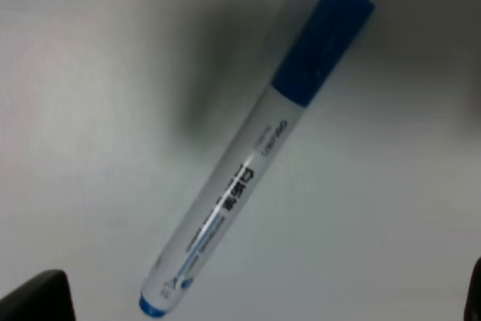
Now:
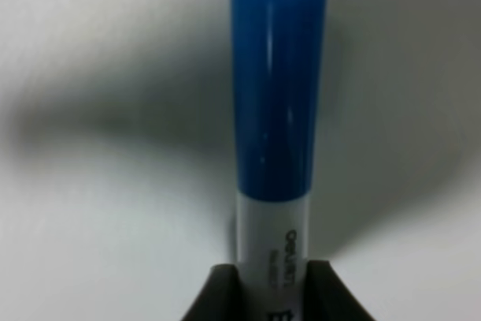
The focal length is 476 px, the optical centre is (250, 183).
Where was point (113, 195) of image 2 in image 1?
[159, 123]
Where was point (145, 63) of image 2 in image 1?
[195, 31]
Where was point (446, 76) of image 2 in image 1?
[389, 66]
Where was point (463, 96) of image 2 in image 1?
[400, 81]
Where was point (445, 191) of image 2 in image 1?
[388, 152]
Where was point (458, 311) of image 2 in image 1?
[397, 257]
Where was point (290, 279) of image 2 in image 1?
on the gripper
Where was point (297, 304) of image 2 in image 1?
on the gripper
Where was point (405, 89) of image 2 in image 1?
[361, 71]
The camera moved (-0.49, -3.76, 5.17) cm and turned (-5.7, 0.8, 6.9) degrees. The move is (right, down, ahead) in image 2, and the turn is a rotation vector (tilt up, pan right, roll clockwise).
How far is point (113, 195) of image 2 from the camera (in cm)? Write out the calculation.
In image 1: (159, 123)
Lens distortion: small
Corrected for the turn = (159, 123) rotated by (5.7, -0.8, -6.9) degrees = (141, 86)
Disparity in y = 86 - 195 = -109 px
Pixels from centre = 86 - 183 = -97 px
Depth = (focal length · move down - pixels from centre · move ahead) / disparity = (476 · (-3.76) - (-97) · 5.17) / (-109) = (-1789.76 - (-501.49)) / (-109) = -1288.27 / (-109) = 11.8 cm
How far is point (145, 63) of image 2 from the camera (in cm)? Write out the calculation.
In image 1: (195, 31)
Lens distortion: small
Corrected for the turn = (195, 31) rotated by (5.7, -0.8, -6.9) degrees = (165, -15)
Disparity in y = -15 - 63 = -78 px
Pixels from centre = -15 - 183 = -198 px
Depth = (focal length · move down - pixels from centre · move ahead) / disparity = (476 · (-3.76) - (-198) · 5.17) / (-78) = (-1789.76 - (-1023.66)) / (-78) = -766.1 / (-78) = 9.8 cm
